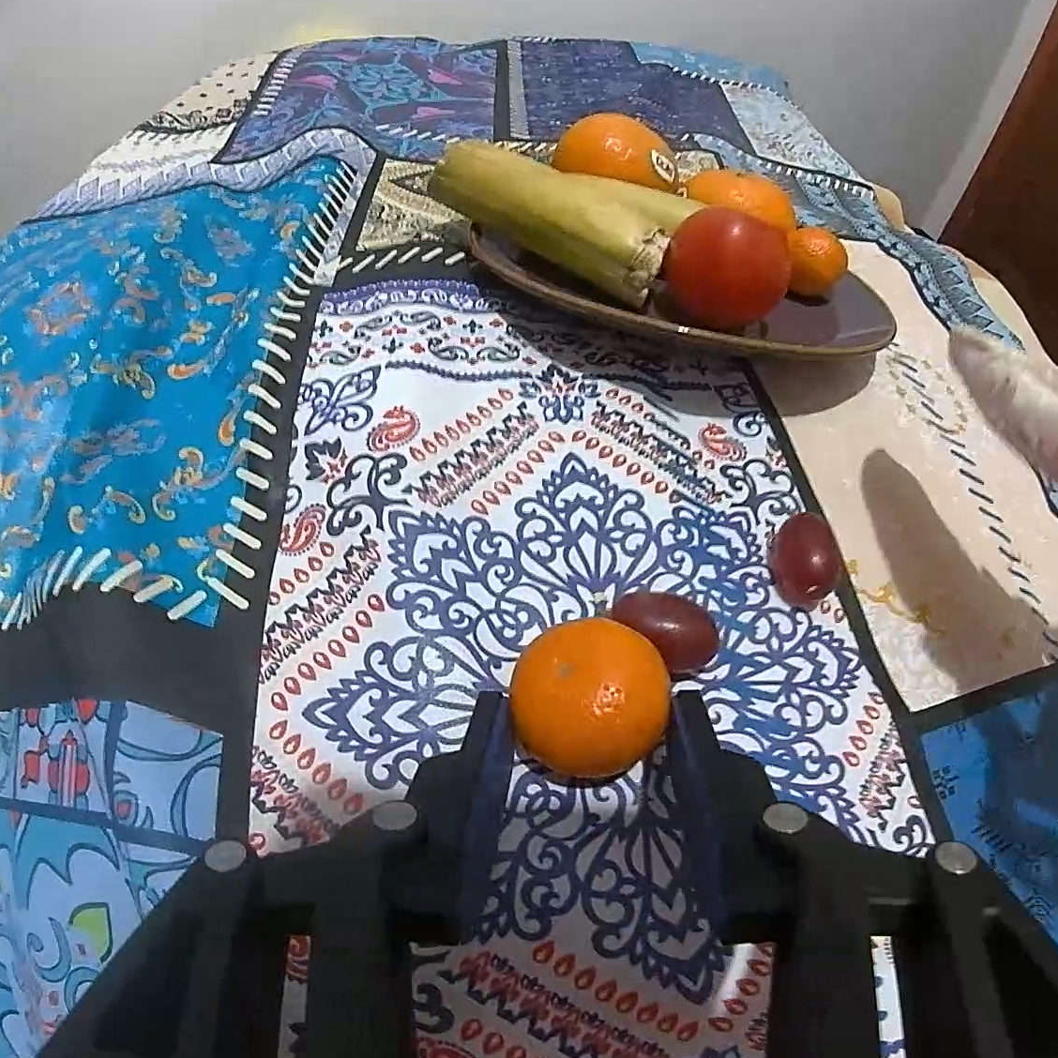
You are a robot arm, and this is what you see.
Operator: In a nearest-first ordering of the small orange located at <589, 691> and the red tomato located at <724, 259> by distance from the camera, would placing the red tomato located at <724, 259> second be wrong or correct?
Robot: Correct
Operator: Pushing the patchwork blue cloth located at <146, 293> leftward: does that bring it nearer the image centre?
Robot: No
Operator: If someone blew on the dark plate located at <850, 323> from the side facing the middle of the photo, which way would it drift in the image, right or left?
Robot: Right
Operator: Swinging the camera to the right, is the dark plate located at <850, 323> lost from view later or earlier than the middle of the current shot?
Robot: Later
